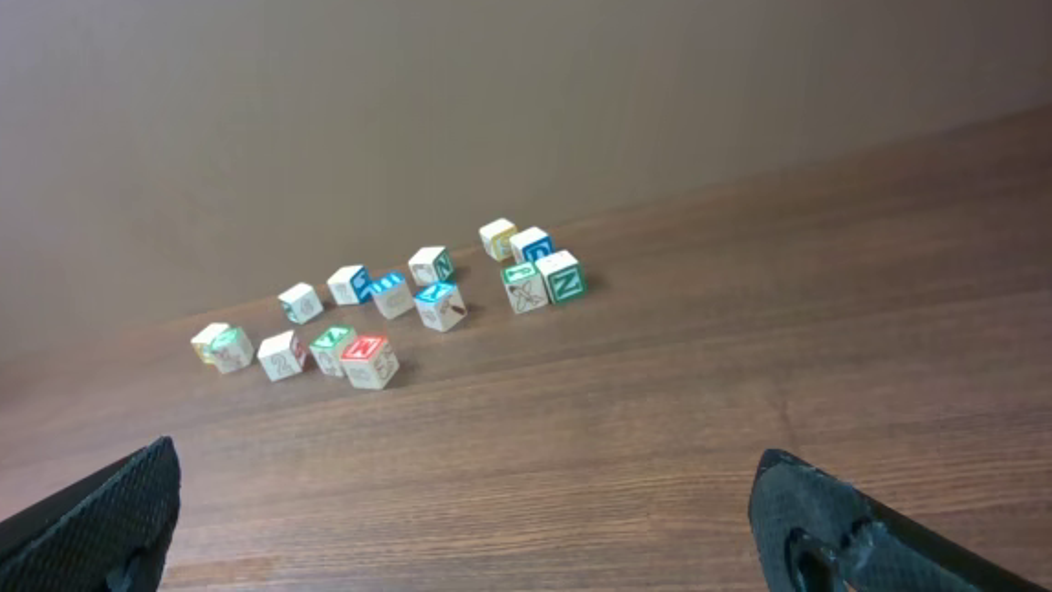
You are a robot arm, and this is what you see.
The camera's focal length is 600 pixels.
Estimate the pale wooden cube at (367, 360)'s real width, not how big it looks in the image. Answer: 4.1 cm
Can you tell how far the small wooden cube at (521, 277) is from the camera? Answer: 48.5 cm
